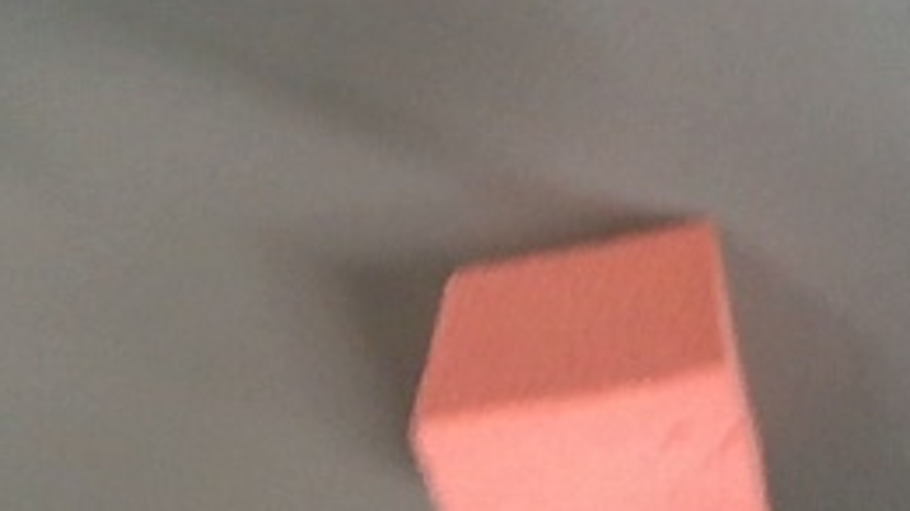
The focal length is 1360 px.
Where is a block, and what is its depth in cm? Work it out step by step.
Position in the image: (600, 446)
Edge pixels: (425, 482), (755, 417)
Span in the image = sqrt((755 - 425)^2 + (482 - 417)^2) = 336 px
True span ≈ 6.3 cm
Depth = focal length * true span / span in the image = 1360 * 6.3 / 336 = 25.5 cm
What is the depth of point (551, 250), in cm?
29.3
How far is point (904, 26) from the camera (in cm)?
26.8
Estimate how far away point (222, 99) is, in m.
0.279
